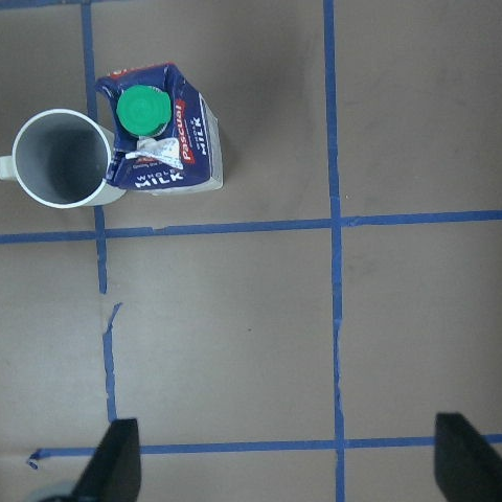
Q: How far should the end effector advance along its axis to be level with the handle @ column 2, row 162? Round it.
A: 26 cm
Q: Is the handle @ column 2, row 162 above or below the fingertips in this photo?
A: above
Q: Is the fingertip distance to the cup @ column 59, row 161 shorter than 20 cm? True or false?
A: false
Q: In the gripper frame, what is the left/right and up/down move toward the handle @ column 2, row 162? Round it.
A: 22 cm left / 10 cm up
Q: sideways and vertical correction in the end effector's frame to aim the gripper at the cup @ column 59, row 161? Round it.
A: 20 cm left / 11 cm up
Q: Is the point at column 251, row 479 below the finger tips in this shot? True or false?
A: true
